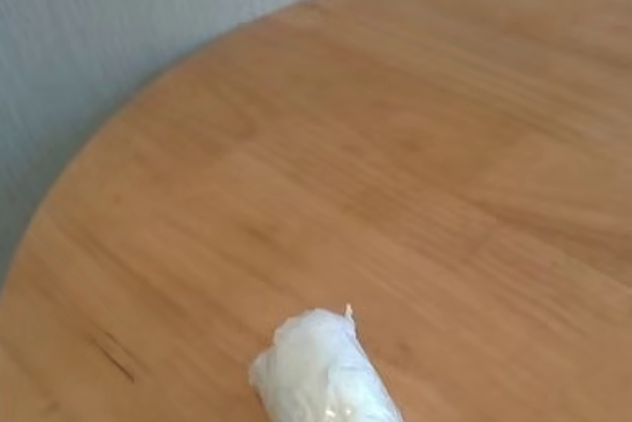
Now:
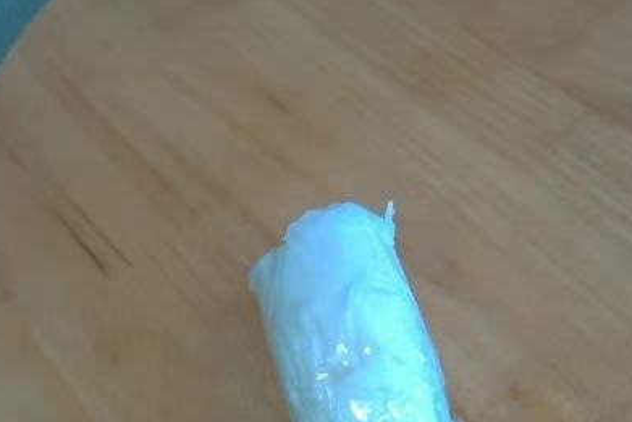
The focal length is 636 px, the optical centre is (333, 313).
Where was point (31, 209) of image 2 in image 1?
[67, 335]
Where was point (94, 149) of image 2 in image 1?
[114, 284]
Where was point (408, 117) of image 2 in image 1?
[361, 238]
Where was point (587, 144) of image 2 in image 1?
[500, 247]
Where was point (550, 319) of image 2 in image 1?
[484, 382]
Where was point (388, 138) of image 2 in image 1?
[347, 255]
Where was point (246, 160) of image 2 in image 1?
[237, 282]
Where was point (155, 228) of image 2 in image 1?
[170, 342]
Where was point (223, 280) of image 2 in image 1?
[228, 377]
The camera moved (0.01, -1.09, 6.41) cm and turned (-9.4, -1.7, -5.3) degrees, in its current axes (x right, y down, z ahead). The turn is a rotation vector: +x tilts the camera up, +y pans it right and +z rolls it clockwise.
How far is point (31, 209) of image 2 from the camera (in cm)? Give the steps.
In image 1: (67, 335)
Lens distortion: small
Corrected for the turn = (67, 335) rotated by (9.4, 1.7, 5.3) degrees = (90, 207)
Parallax in x = 90 - 31 = 59 px
Pixels from centre = 90 - 333 = -243 px
Depth = (focal length × move right - pixels from centre × move ahead) / parallax = (636 × 0.01 - (-243) × 6.41) / 59 = (6.36 - (-1557.63)) / 59 = 1563.99 / 59 = 26.5 cm
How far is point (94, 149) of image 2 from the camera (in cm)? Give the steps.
In image 1: (114, 284)
Lens distortion: small
Corrected for the turn = (114, 284) rotated by (9.4, 1.7, 5.3) degrees = (139, 159)
Parallax in x = 139 - 94 = 45 px
Pixels from centre = 139 - 333 = -194 px
Depth = (focal length × move right - pixels from centre × move ahead) / parallax = (636 × 0.01 - (-194) × 6.41) / 45 = (6.36 - (-1243.54)) / 45 = 1249.9 / 45 = 27.8 cm
